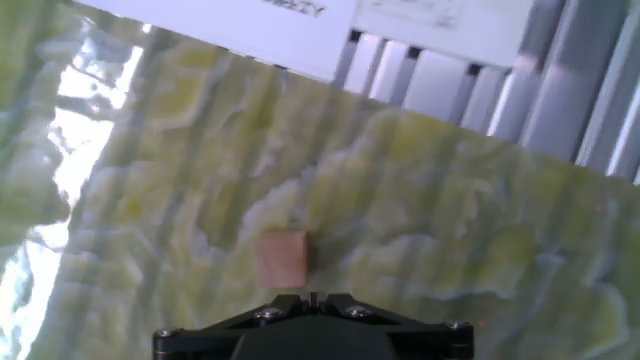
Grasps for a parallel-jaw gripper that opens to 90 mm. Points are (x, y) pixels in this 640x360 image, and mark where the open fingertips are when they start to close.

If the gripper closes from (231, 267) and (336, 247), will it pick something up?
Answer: Yes

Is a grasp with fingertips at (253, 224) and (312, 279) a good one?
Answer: No

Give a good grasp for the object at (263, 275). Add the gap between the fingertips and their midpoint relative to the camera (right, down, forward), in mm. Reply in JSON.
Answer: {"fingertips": [[240, 259], [326, 256]], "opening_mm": 54, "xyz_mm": [-25, 51, 279]}

